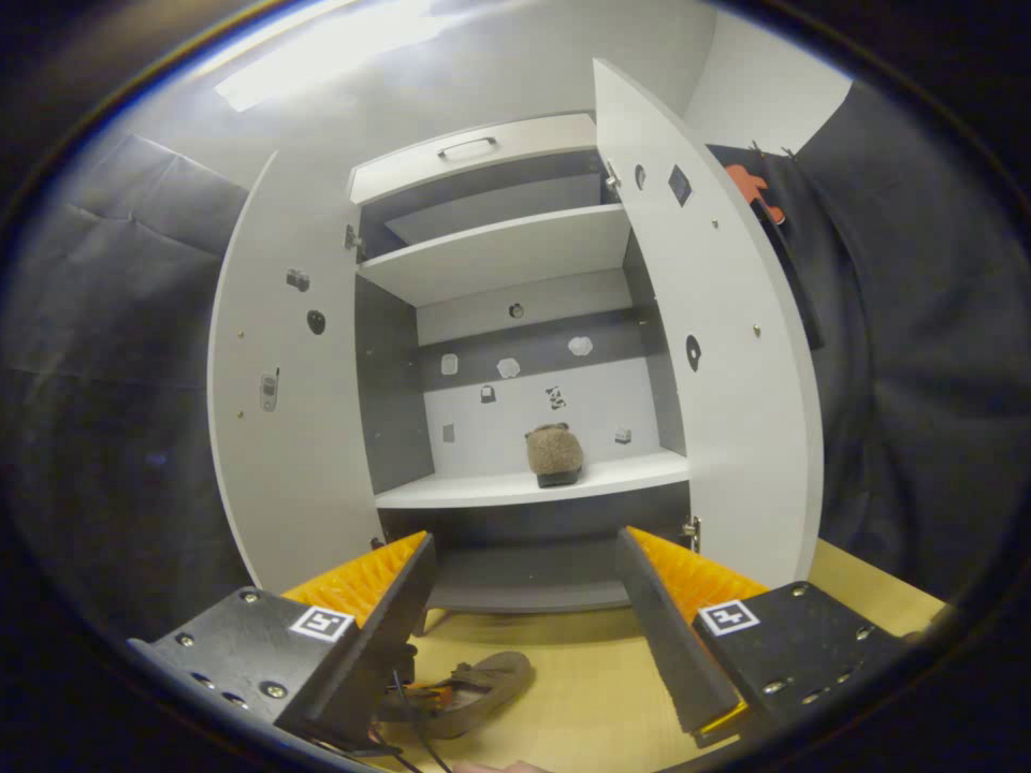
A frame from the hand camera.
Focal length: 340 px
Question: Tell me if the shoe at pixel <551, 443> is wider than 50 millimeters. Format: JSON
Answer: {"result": true}

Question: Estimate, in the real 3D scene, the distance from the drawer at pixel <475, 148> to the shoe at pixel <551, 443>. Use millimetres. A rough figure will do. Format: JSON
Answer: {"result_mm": 626}

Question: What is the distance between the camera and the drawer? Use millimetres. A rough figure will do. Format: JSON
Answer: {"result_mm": 498}

